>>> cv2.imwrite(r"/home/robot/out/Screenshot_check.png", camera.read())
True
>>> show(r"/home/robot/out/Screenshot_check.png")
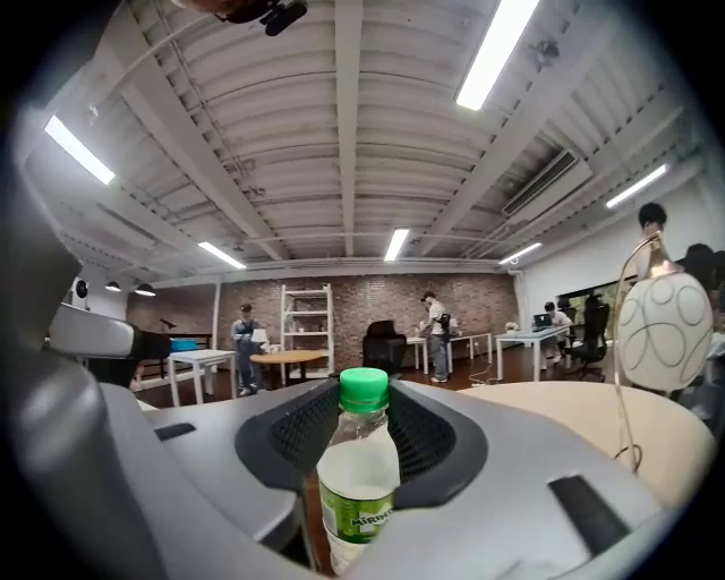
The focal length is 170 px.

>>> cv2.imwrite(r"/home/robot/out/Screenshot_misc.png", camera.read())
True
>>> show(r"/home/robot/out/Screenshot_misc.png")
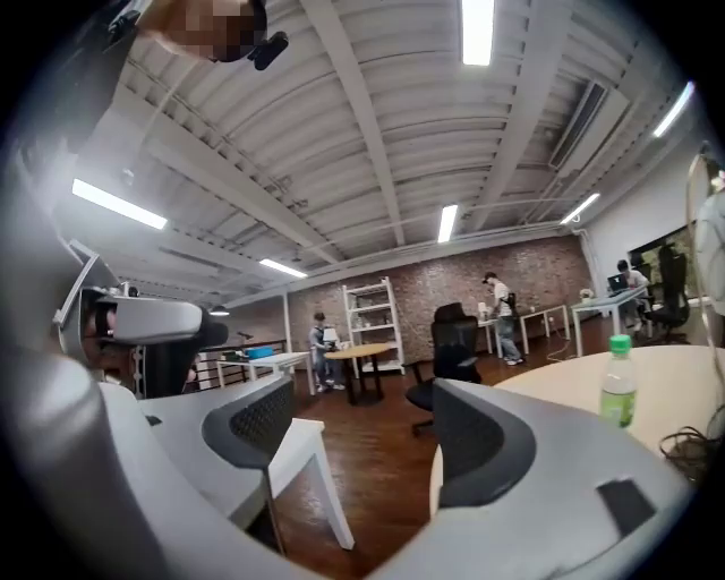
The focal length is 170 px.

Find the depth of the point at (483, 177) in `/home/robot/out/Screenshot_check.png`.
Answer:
1.71 metres
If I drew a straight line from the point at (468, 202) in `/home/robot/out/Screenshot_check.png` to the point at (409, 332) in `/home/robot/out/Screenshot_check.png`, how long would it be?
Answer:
3.12 metres
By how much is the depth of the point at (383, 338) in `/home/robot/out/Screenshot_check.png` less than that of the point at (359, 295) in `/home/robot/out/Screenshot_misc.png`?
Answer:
2.66 metres
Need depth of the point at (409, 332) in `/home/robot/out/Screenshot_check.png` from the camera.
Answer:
4.15 metres
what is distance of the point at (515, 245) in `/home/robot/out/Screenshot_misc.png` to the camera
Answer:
3.45 metres
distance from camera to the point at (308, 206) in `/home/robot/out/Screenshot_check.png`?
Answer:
2.53 metres
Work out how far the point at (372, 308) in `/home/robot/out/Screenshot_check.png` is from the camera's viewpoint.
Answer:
4.20 metres
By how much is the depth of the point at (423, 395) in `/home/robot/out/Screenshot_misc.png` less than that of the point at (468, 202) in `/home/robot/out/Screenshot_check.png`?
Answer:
0.87 metres
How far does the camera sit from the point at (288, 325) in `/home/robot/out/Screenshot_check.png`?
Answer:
3.74 metres
